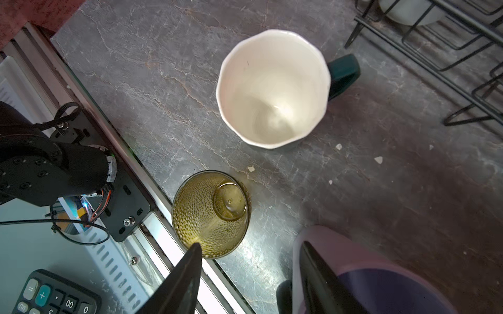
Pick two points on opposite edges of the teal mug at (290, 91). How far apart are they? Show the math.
Actual size ≈ 8.2 cm
Endpoints: (237, 44), (321, 118)
Size in pixels = sqrt((321 - 237)^2 + (118 - 44)^2) = 112 px
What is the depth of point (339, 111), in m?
0.229
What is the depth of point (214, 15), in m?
0.269
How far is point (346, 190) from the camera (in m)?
0.219
